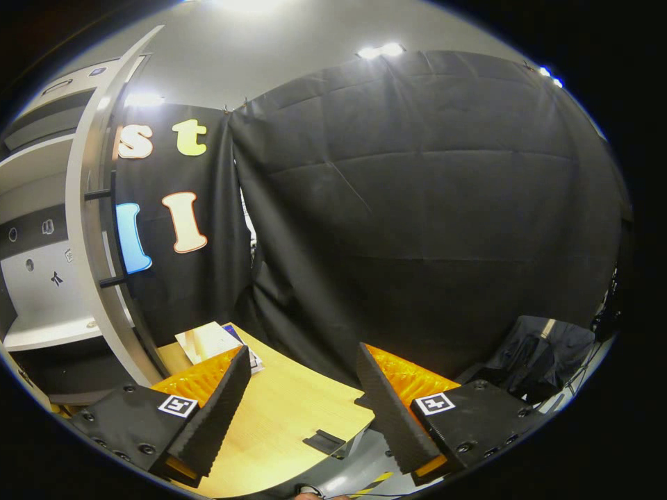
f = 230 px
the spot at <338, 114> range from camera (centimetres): 69
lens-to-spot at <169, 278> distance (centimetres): 73
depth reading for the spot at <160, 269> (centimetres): 69
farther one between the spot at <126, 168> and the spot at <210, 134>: spot at <210, 134>
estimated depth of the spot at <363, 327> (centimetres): 78
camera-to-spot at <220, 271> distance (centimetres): 99
